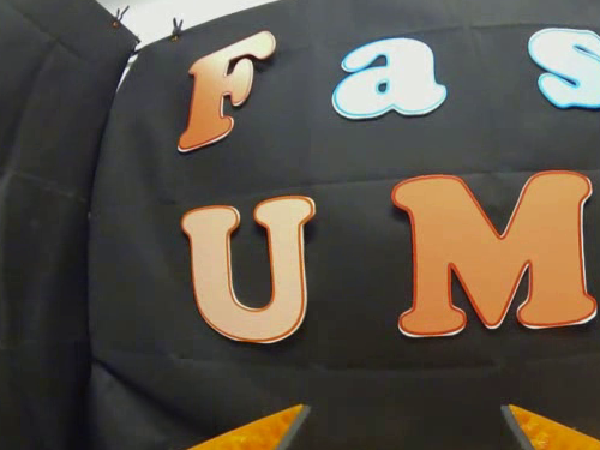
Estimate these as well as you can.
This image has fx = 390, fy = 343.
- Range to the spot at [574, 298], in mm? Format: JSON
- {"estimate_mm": 541}
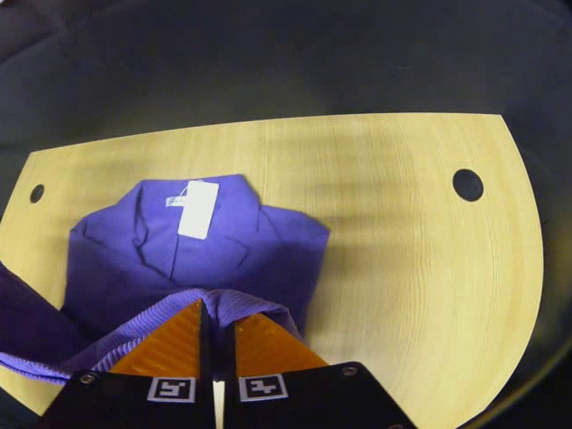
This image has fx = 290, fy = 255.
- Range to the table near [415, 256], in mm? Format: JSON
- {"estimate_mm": 335}
